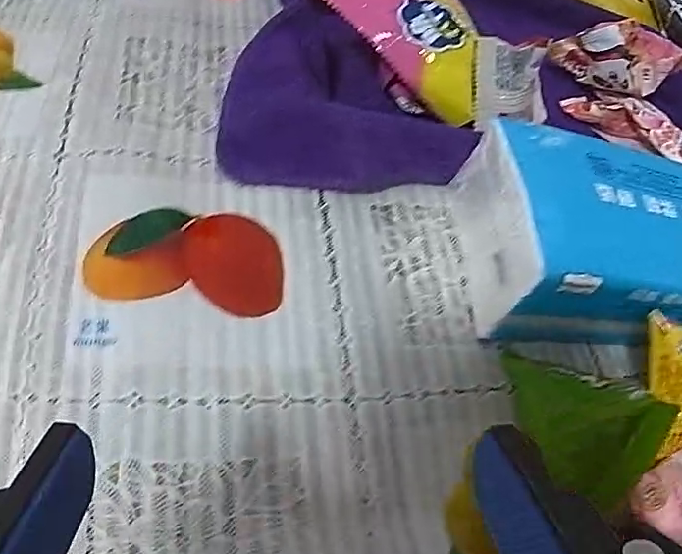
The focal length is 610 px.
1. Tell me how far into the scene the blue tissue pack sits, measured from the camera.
around 23.6 centimeters
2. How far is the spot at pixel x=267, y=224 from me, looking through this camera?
around 26.5 centimeters
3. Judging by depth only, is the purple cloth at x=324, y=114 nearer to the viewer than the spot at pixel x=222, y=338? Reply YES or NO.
NO
